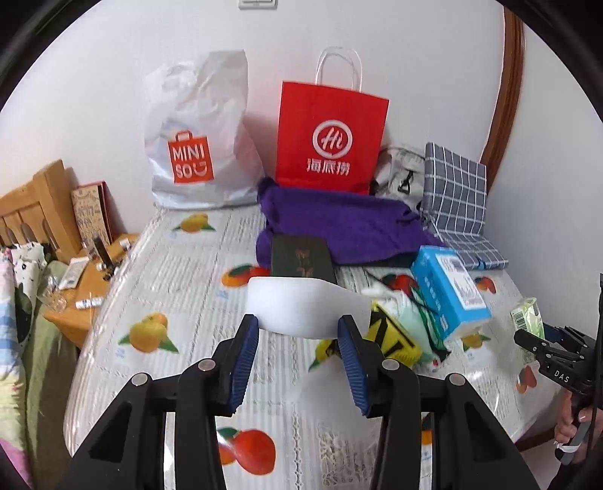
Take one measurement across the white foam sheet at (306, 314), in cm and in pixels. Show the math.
True size: about 3.1 cm
Edge pixels: (304, 338), (311, 278)
Size in the image = sqrt((311 - 304)^2 + (338 - 278)^2) = 60 px
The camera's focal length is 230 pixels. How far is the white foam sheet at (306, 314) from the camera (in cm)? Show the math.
Depth = focal length * true size / size in the image = 230 * 3.1 / 60 = 11.9 cm
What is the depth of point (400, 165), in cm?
49.7
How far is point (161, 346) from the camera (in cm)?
23.9
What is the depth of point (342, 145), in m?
0.444
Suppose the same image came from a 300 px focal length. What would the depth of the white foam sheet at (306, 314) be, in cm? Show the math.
Depth = focal length * true size / size in the image = 300 * 3.1 / 60 = 15.5 cm
